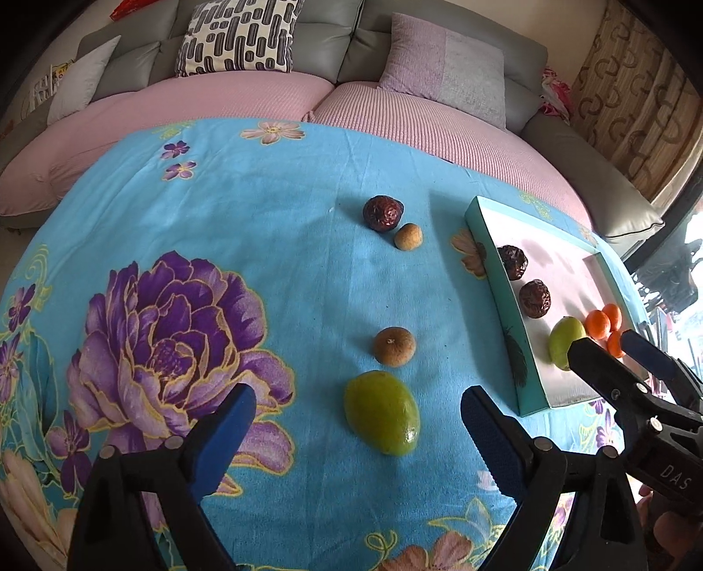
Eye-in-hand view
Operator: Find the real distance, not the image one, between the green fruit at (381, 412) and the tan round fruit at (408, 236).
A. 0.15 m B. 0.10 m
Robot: A.
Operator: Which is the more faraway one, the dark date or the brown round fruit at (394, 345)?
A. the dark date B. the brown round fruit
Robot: A.
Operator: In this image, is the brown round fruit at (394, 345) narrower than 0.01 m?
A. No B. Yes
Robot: A.
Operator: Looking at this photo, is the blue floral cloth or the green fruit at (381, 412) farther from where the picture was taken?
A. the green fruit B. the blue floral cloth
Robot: B.
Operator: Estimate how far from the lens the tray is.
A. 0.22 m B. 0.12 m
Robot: A.
